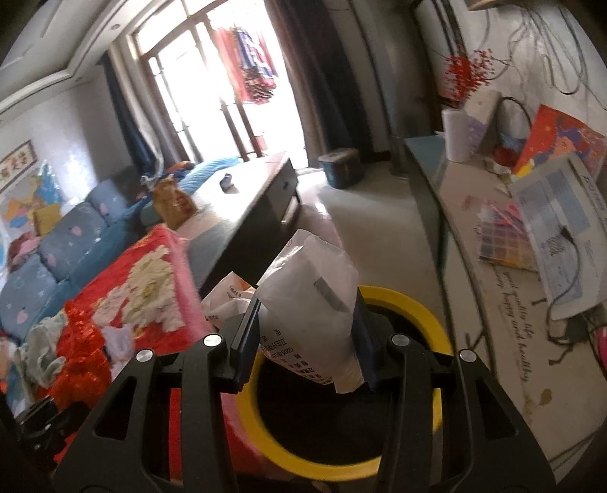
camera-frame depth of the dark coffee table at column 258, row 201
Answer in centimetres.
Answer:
Somewhere near 103.1 centimetres.
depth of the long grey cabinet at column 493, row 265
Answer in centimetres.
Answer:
Somewhere near 34.2 centimetres.
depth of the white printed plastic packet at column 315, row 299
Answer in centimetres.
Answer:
Somewhere near 8.8 centimetres.
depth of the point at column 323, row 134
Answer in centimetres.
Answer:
Somewhere near 181.8 centimetres.
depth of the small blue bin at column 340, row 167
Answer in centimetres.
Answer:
Somewhere near 166.8 centimetres.
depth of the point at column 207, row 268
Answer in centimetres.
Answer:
Somewhere near 69.0 centimetres.
